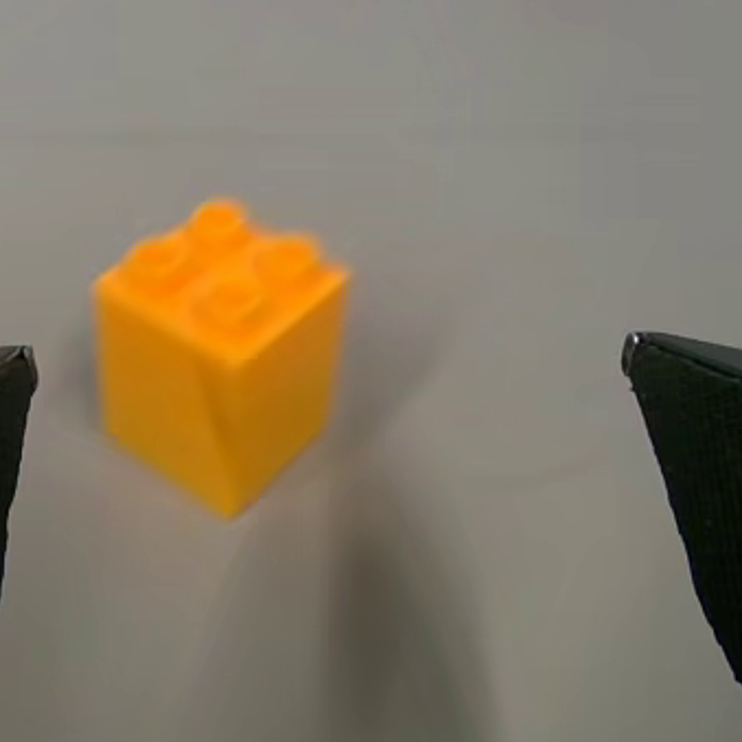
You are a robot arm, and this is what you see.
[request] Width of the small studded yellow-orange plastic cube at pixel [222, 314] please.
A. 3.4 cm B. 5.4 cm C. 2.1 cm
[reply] B
